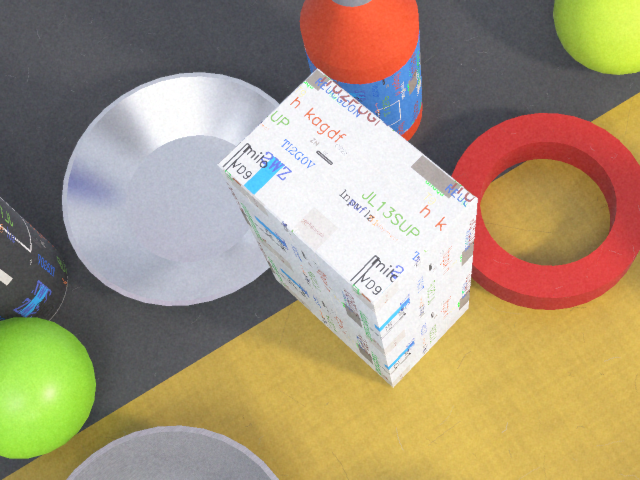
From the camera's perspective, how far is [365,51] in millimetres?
507

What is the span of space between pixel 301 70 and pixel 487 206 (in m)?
0.15

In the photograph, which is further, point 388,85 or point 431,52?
point 431,52

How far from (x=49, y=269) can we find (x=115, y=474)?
0.12m

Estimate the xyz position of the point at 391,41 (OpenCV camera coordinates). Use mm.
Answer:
(37, -102, 508)

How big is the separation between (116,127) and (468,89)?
0.725 ft

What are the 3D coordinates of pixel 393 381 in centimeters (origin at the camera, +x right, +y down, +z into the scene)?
(4.1, 7.8, 54.8)

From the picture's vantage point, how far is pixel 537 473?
53.6 centimetres

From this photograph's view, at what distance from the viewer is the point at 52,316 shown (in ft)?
1.95

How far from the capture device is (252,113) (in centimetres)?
61.3

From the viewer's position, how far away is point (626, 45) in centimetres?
55.9

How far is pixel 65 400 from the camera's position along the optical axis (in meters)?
0.52

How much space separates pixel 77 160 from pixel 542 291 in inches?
11.37

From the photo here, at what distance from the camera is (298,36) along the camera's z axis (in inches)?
25.48

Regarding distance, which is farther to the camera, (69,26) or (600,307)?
(69,26)

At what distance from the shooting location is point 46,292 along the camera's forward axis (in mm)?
575

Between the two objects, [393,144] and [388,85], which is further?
[388,85]

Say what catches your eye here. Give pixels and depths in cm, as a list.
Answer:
- plate (165, 190): 61.6 cm
